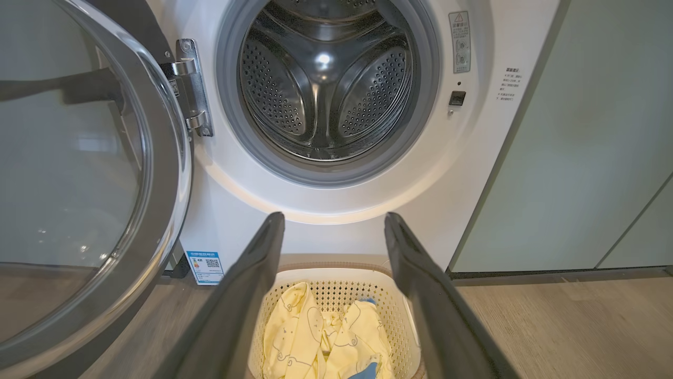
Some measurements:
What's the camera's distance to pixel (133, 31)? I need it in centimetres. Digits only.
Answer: 25.4
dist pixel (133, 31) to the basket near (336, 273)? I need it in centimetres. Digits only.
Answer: 49.2
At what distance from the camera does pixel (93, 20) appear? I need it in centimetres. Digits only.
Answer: 18.8
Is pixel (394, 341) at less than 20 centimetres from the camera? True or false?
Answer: False.
